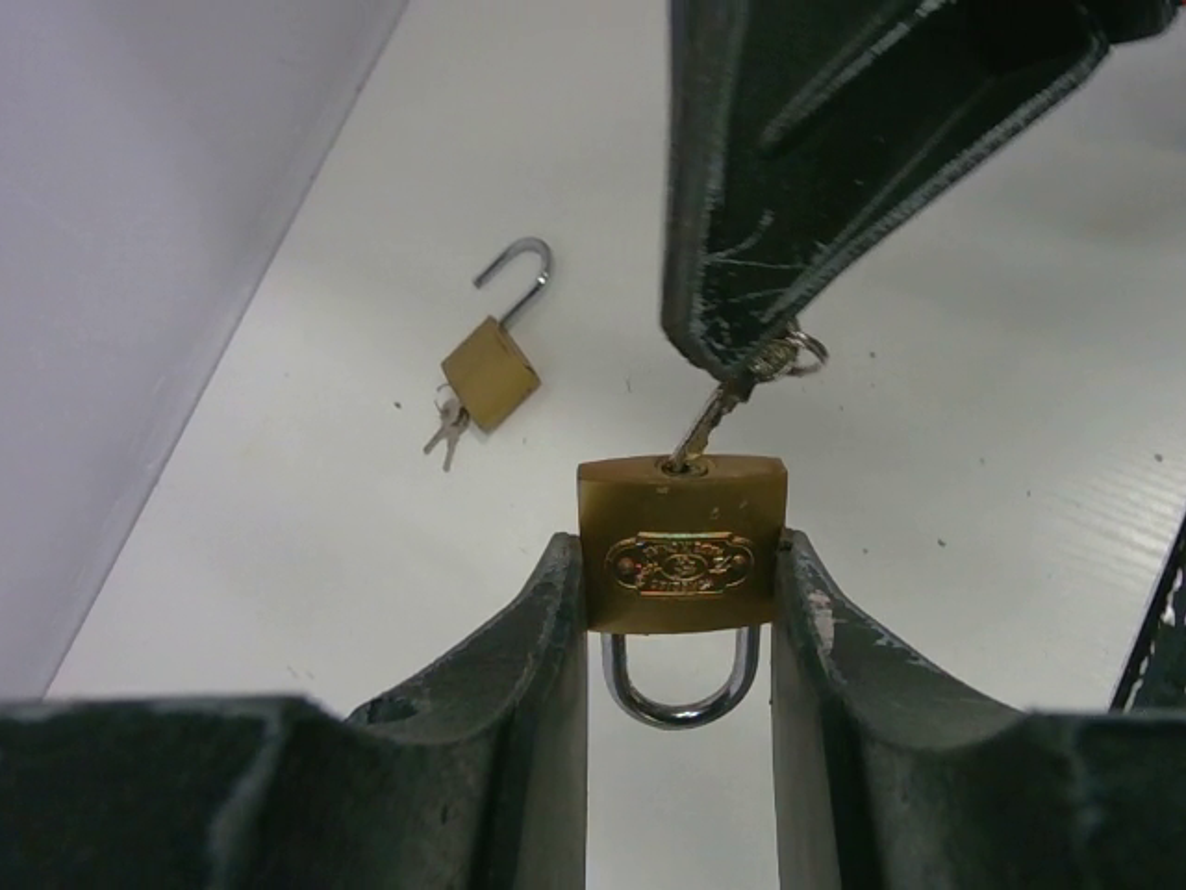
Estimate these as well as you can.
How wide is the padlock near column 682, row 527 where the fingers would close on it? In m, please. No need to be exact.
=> 0.03 m.
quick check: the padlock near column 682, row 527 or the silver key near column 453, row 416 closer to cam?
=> The padlock.
